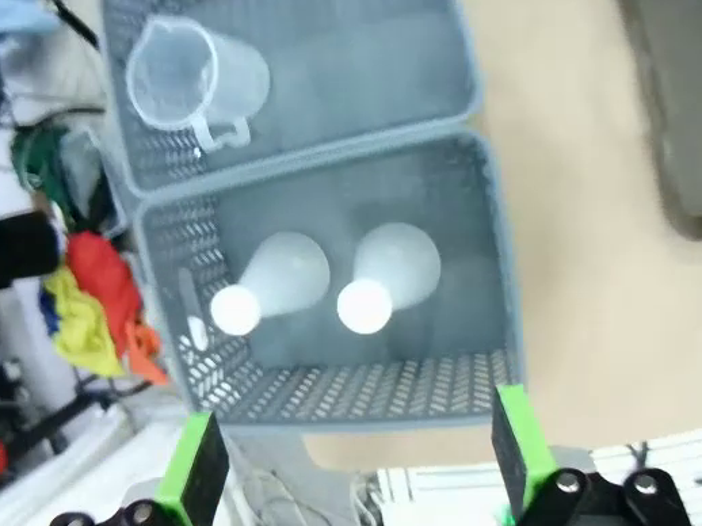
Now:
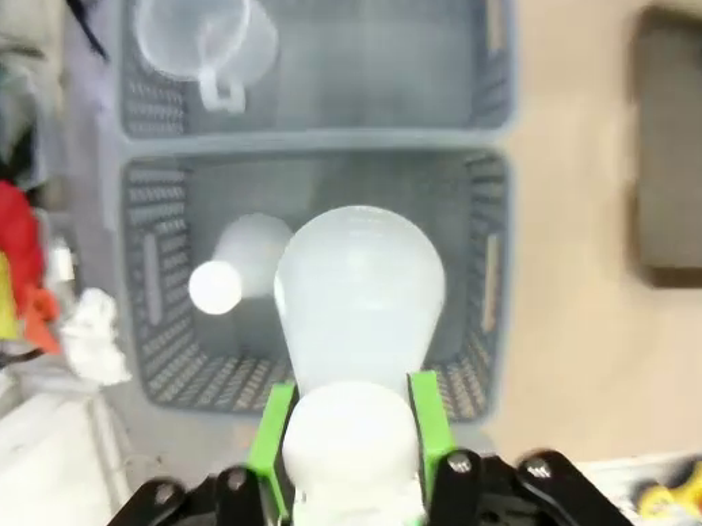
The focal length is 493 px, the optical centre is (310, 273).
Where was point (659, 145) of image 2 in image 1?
[672, 85]
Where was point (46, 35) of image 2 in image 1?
[100, 91]
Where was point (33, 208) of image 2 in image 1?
[120, 252]
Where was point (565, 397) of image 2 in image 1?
[622, 369]
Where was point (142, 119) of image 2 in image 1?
[156, 170]
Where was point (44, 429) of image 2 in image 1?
[159, 456]
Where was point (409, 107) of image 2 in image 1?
[403, 104]
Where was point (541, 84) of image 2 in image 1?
[531, 49]
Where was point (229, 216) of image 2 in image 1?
[259, 239]
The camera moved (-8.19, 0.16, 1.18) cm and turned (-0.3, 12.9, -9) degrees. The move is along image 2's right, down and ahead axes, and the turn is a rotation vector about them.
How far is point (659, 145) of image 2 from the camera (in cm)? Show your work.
Match in image 1: (672, 85)
Lens distortion: too large to triangulate
Depth by eye: about 40.1 cm
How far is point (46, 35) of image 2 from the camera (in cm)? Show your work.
Match in image 1: (100, 91)
Lens distortion: too large to triangulate
Depth by eye: about 138.1 cm
